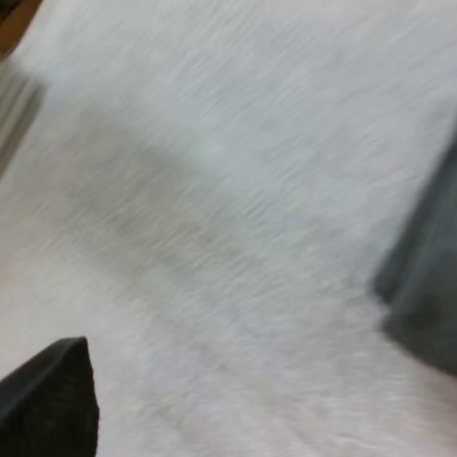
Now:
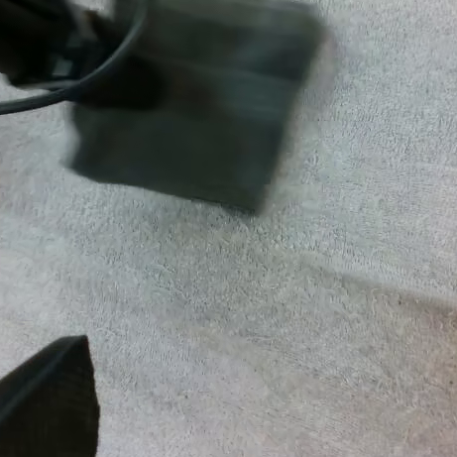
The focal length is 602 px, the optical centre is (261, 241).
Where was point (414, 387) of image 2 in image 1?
out of view
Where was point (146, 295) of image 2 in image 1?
[238, 354]
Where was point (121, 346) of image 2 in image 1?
[203, 404]
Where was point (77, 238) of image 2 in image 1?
[175, 271]
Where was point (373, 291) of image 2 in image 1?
out of view
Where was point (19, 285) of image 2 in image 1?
[108, 307]
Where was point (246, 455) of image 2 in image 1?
out of view
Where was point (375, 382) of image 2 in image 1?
out of view
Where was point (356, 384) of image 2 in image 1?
out of view
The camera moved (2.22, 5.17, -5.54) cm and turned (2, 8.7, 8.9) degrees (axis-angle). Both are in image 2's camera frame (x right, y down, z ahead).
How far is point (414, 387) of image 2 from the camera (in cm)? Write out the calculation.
Same point in image 1: out of view, so can't triangulate
Depth by eye: about 34.7 cm
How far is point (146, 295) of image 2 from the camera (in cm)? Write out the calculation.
Same point in image 1: (238, 354)
Lens distortion: small
With the camera's turn undone = (238, 354) rotated by (-2, -8.7, -8.9) degrees = (165, 387)
Parallax in y = 387 - 295 = 92 px
Pixels from centre = 387 - 241 = 146 px
Depth = (focal length * move down - pixels from centre * move ahead) / parallax = (602 * 5.17 - 146 * (-5.54)) / 92 = (3112.34 - (-808.84)) / 92 = 3921.18 / 92 = 42.6 cm
